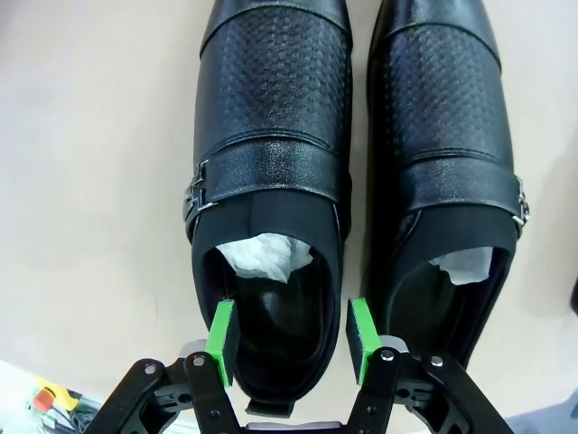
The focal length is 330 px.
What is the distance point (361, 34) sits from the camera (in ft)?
0.587

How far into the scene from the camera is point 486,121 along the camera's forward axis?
13.1 cm

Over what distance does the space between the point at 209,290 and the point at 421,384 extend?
0.325ft

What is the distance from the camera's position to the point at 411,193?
0.133 meters

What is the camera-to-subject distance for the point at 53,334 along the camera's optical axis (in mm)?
280

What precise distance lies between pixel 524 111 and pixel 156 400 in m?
0.271

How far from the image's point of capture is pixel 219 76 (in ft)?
0.466

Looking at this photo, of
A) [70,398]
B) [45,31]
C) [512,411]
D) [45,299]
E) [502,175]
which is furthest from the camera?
[70,398]

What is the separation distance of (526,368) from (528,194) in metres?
0.202

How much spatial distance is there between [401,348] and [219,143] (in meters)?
0.111

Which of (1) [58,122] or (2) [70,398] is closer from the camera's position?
(1) [58,122]

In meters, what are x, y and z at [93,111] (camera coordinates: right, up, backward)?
(-0.143, 0.082, -0.202)

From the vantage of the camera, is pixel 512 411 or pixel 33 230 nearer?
pixel 33 230

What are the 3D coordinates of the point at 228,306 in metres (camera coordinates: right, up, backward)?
(-0.026, -0.035, -0.136)

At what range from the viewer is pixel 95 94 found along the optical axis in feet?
0.647

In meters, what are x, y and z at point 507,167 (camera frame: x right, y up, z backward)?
(0.103, 0.026, -0.130)

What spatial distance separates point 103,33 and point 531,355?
1.583 feet

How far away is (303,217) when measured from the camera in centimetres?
12.5

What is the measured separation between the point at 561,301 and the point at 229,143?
0.327 metres

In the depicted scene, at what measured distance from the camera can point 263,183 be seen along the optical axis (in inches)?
4.98

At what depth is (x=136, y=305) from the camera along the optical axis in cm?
25.5

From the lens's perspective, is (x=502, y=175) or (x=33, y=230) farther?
(x=33, y=230)

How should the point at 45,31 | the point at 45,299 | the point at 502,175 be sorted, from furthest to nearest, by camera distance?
the point at 45,299, the point at 45,31, the point at 502,175
